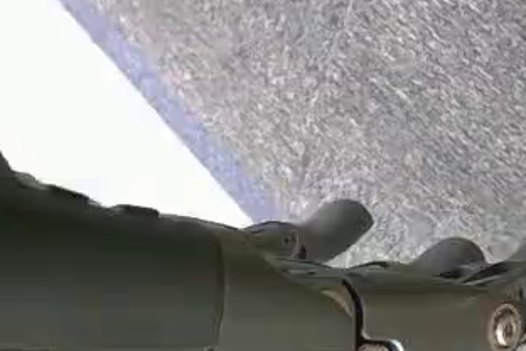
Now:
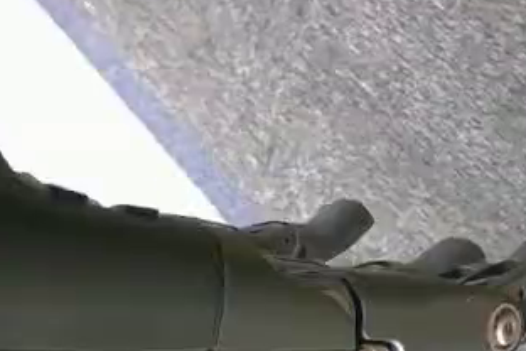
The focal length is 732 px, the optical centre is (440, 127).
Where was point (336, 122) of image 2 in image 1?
[371, 131]
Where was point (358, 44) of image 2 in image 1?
[392, 51]
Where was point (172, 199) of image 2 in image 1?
[209, 212]
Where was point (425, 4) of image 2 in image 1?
[461, 8]
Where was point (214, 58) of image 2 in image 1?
[248, 69]
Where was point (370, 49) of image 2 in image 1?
[404, 56]
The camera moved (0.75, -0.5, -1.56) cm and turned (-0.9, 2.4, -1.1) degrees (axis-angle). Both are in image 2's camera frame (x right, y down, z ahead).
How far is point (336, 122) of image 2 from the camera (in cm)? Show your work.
Same point in image 1: (371, 131)
Lens distortion: small
Corrected for the turn = (371, 131) rotated by (0.9, -2.4, 1.1) degrees = (340, 118)
Shift in x = 340 - 336 = 4 px, too small to triangulate
Depth ≈ 100.5 cm
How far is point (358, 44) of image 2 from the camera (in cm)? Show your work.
Same point in image 1: (392, 51)
Lens distortion: small
Corrected for the turn = (392, 51) rotated by (0.9, -2.4, 1.1) degrees = (363, 38)
Shift in y = 38 - 44 = -6 px, too small to triangulate
Depth ≈ 90.4 cm
